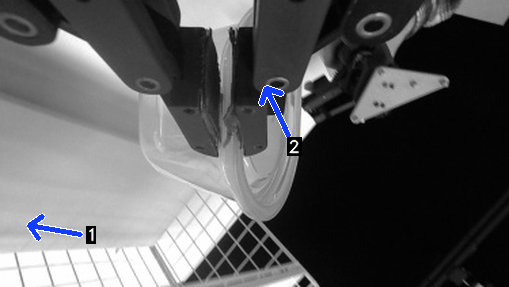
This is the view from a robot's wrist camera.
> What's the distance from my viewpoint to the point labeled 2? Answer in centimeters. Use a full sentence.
From the viewpoint of this photo, the point labeled 2 is 7.4 cm away.
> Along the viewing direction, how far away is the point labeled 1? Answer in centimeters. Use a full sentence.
The range from the camera to the point labeled 1 is 28.2 cm.
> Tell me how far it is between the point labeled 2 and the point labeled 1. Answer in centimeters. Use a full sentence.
The real-world distance between the point labeled 2 and the point labeled 1 is approximately 31.6 cm.
